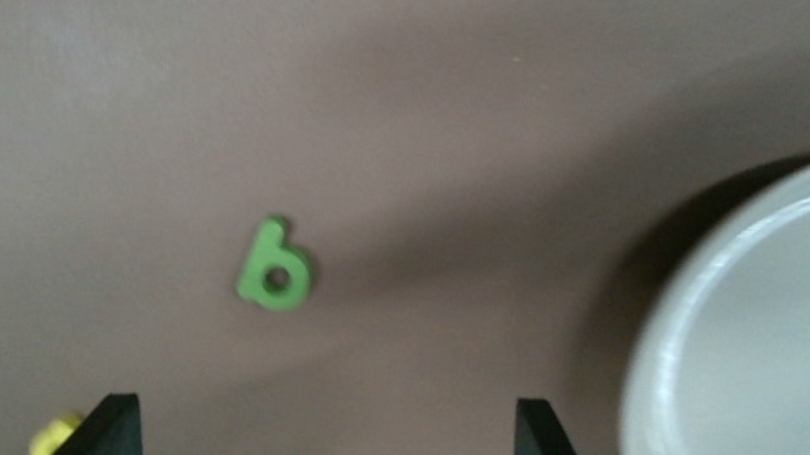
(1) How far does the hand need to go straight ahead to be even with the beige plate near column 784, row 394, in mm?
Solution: 75 mm ahead.
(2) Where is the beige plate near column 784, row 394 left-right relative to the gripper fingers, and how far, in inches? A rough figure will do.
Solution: Best guess: 7 in right.
